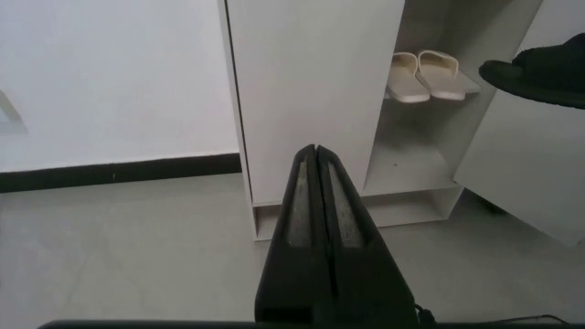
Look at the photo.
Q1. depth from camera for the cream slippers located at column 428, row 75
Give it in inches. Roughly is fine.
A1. 26 inches

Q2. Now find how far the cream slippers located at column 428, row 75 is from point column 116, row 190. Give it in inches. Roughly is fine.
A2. 36 inches

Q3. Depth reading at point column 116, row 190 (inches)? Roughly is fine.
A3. 36 inches

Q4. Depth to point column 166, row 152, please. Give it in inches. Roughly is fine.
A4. 35 inches

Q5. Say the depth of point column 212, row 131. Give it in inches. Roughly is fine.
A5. 34 inches

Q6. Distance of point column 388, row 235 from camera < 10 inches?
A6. no

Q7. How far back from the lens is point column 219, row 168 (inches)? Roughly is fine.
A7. 37 inches

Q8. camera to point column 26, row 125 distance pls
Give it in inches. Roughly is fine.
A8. 31 inches

